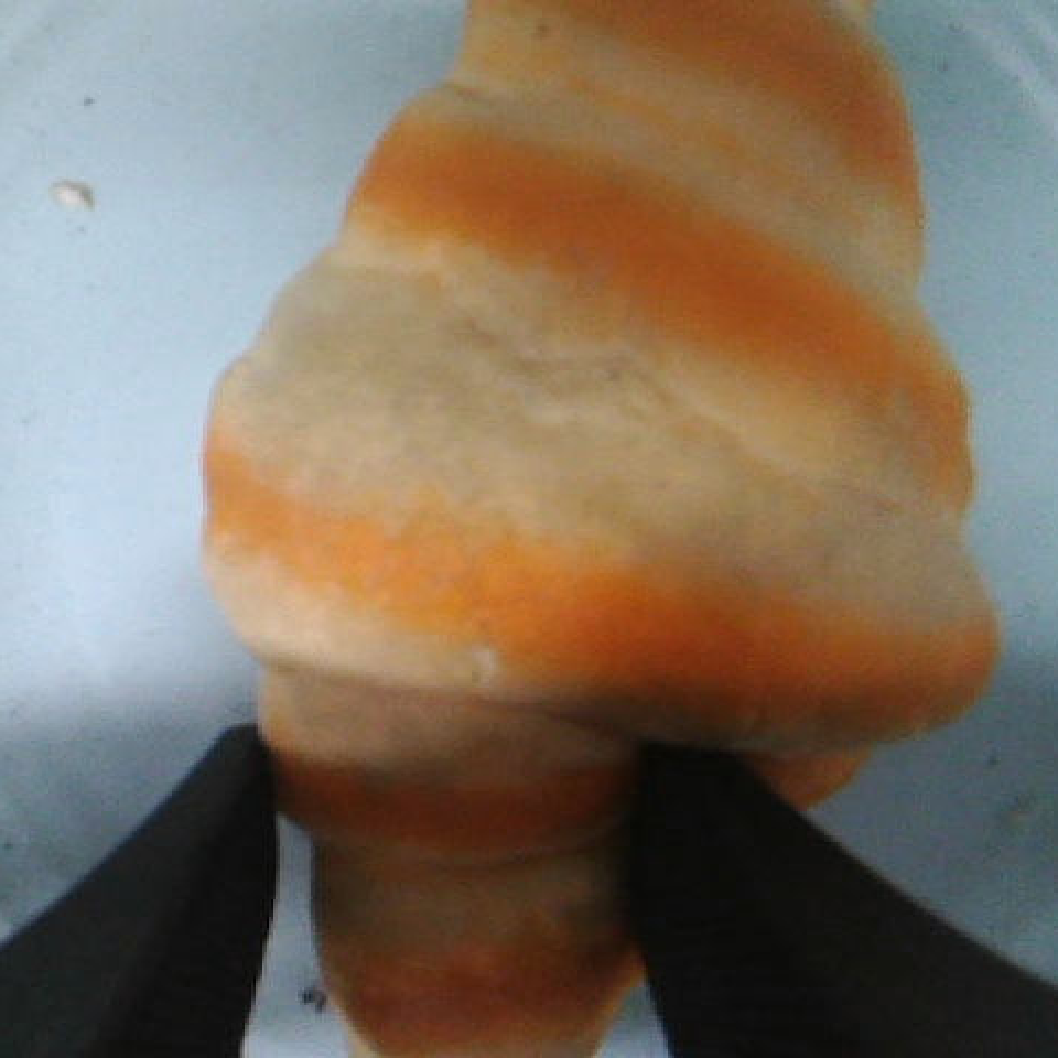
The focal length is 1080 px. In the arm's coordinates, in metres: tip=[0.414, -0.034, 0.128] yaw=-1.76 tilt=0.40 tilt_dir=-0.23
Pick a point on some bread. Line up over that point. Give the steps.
Bread: at (589, 468)
Spot straight below the gripper: (469, 798)
Offset right in the image ≈ 0.010 m
Offset up in the image ≈ 0.033 m
Image right, in the arm's axes = (cos(yaw), sin(yaw)) = (cos(-1.76), sin(-1.76)) = (-0.188, -0.982)
Image up, in the arm's axes = (-sin(yaw), cos(yaw)) = (0.982, -0.188)
Move = offset right × image right + offset up × image up = 0.010 × (-0.188, -0.982) + 0.033 × (0.982, -0.188) = (0.031, -0.016) m
Target = tip + move = (0.414, -0.034) + (0.031, -0.016) = (0.445, -0.050) m
Length of the move = √(0.031² + (-0.016)²) = 0.035 m
Lined up before moving (within 0.02 m)? 0.035 ≥ 0.02, so no
